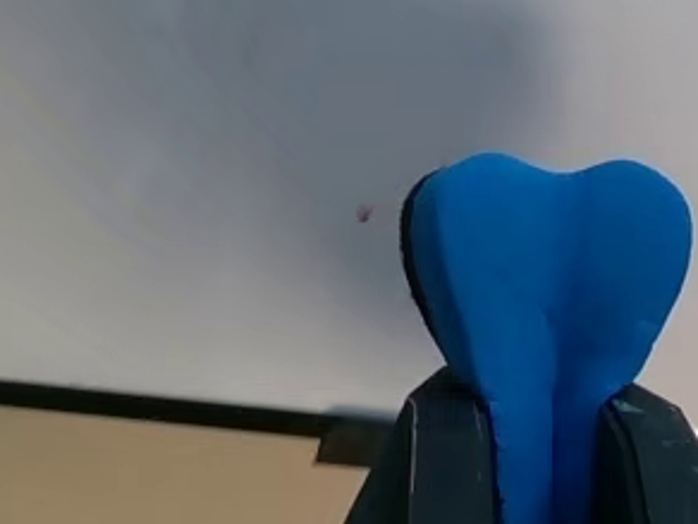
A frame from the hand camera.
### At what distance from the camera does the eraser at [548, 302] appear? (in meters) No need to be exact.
Around 0.11 meters

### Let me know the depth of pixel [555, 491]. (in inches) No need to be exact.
Around 4 inches

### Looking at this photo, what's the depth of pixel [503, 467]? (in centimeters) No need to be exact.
Around 11 centimeters

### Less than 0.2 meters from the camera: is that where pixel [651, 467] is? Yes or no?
Yes

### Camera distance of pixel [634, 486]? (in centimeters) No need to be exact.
Around 9 centimeters

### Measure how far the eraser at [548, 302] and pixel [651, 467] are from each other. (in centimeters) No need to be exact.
Around 2 centimeters

